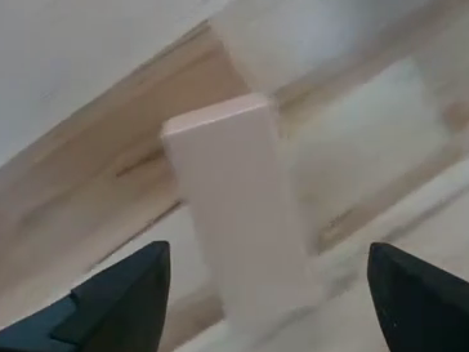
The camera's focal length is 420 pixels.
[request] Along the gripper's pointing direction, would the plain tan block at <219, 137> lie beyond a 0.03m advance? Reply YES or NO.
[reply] NO
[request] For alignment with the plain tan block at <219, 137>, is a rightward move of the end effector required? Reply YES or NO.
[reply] NO
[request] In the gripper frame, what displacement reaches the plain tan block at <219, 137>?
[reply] left: 0.015m, up: 0.031m and forward: 0.011m
